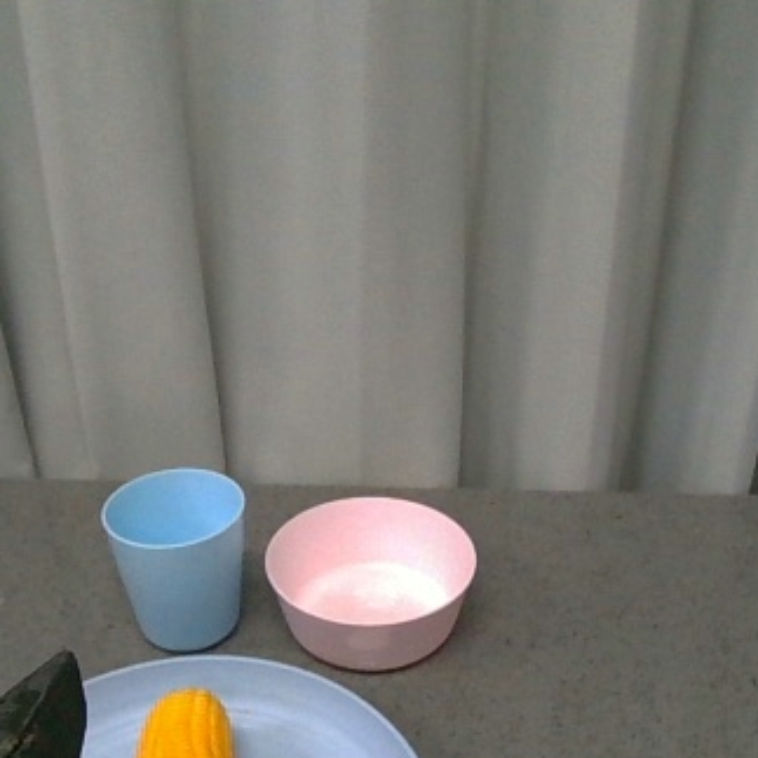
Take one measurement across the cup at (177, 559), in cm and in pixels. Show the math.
Actual size ≈ 6.5 cm
Endpoints: (116, 559), (240, 559)
Size in pixels = 240 - 116 = 124 px
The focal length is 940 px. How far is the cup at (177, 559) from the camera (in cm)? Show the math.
Depth = focal length * actual size / size in pixels = 940 * 6.5 / 124 = 49.3 cm
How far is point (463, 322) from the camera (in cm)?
63.0
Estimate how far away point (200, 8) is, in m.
0.53
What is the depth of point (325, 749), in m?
0.45
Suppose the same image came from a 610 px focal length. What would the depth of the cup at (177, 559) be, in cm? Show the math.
Depth = focal length * actual size / size in pixels = 610 * 6.5 / 124 = 32.0 cm
